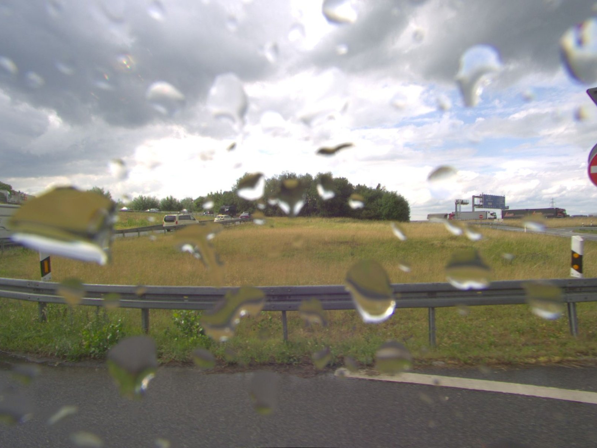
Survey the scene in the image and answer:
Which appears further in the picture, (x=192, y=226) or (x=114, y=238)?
(x=192, y=226)

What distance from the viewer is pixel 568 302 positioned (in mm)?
4910

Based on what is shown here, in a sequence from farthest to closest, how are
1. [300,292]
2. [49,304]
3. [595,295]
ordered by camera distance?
1. [300,292]
2. [49,304]
3. [595,295]

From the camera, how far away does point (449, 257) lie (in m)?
22.9

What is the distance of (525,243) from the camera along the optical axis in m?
25.9

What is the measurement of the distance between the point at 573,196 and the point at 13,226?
1146 inches

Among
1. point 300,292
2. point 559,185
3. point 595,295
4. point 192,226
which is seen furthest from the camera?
point 192,226

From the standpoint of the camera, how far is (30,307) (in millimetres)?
7516

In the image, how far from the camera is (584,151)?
631 cm

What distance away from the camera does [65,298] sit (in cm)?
532

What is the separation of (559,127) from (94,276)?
1321 centimetres

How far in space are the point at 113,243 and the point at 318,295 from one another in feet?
63.5

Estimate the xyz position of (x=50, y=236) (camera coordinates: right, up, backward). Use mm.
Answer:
(-15755, -762, -23144)

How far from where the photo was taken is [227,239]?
30.6m

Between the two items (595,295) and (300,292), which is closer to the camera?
(595,295)

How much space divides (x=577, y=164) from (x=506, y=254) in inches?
682

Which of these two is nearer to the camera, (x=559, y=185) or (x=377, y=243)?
(x=559, y=185)

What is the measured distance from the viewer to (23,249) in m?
20.3

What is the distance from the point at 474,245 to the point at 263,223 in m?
39.7

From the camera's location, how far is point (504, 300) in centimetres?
490

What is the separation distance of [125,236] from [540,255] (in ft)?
96.3

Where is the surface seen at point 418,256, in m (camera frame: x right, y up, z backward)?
(7.71, -2.01, -23.58)

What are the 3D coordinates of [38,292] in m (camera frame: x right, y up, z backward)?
(-4.00, -1.02, -5.57)
